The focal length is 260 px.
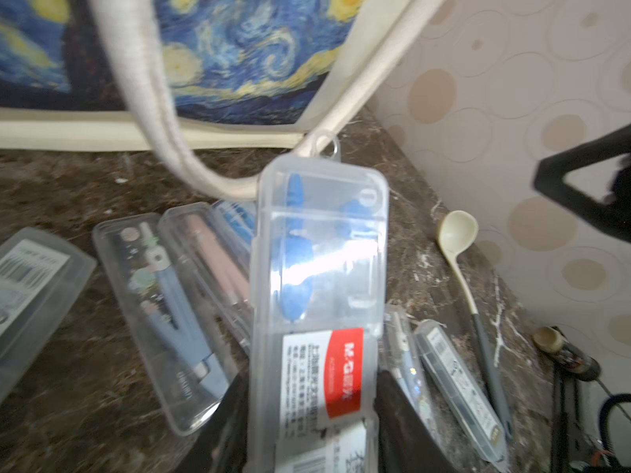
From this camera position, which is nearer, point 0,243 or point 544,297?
point 0,243

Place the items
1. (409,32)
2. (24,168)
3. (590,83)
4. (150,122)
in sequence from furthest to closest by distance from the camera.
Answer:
1. (590,83)
2. (24,168)
3. (409,32)
4. (150,122)

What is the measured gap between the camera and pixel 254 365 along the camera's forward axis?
0.071 meters

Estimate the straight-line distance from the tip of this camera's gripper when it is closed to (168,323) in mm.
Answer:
118

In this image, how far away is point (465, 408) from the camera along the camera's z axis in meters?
0.270

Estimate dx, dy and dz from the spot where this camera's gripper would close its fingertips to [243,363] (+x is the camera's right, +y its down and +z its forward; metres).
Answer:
(-0.049, 0.033, 0.088)

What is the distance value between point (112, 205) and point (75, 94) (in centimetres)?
7.4

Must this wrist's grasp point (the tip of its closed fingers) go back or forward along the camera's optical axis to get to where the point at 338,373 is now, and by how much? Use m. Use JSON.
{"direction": "back", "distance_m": 0.018}

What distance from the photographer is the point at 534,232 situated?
0.541 m

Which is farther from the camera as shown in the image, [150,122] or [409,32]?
[409,32]

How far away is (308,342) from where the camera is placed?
73 millimetres

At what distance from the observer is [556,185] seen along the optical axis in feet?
0.473

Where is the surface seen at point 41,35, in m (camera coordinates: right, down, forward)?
(-0.130, -0.090, 0.122)

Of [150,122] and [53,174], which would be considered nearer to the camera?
[150,122]

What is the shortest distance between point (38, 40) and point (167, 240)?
0.116 meters

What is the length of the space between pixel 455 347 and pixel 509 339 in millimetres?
153

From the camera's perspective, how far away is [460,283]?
0.410 meters

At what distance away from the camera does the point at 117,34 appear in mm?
73

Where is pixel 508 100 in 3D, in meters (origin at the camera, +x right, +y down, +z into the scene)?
(0.372, -0.246, 0.516)

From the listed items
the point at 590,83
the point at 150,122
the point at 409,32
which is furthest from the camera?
the point at 590,83

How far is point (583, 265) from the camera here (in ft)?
1.662

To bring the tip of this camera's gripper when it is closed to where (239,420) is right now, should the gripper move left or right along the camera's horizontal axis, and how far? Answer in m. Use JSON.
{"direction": "left", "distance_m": 0.020}

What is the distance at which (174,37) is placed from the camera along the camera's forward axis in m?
0.137

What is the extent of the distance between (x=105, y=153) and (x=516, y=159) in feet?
2.160

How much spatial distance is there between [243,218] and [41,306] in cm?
14.0

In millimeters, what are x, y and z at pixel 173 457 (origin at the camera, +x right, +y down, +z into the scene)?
(-81, 117, 148)

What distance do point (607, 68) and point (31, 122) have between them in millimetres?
727
